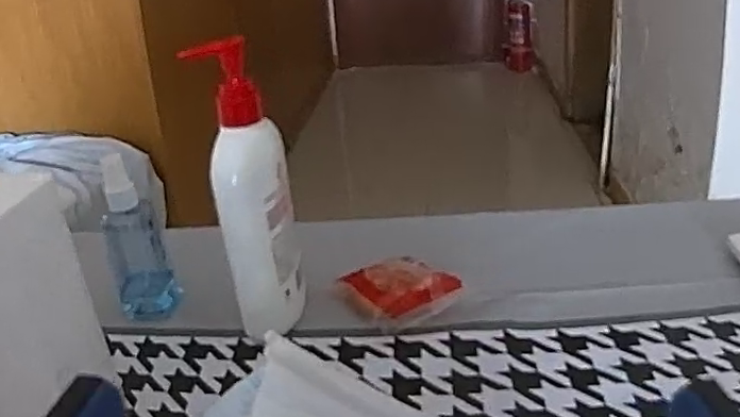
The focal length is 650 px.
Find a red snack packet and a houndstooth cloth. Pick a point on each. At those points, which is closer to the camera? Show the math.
Red snack packet: at (400, 293), depth ≈ 43.6 cm
Houndstooth cloth: at (554, 378), depth ≈ 37.9 cm
Compare the depths: 37.9 < 43.6
Closer: houndstooth cloth
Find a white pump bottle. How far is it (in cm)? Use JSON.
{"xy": [256, 218], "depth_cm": 39.4}
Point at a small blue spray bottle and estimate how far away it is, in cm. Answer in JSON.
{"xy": [139, 245], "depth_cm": 44.3}
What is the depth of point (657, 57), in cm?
165.2
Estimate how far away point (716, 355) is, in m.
0.38
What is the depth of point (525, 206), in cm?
220.0
